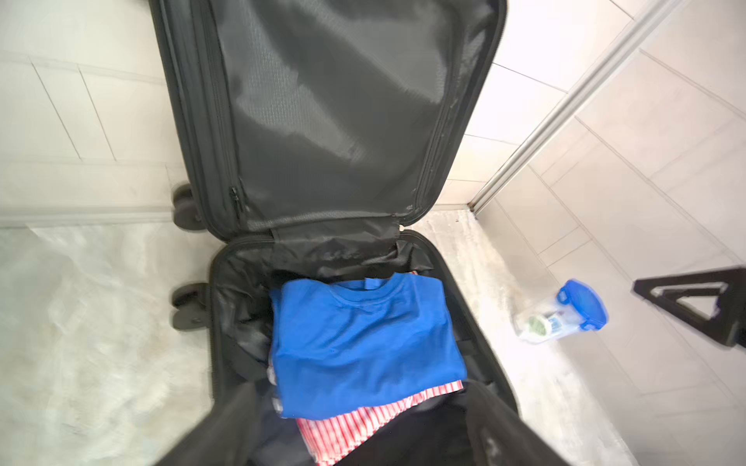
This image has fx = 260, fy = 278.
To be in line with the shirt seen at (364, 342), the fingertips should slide 0.8 centimetres right.
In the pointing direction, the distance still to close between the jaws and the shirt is 21.3 centimetres.
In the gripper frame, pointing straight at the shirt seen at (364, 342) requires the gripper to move down.
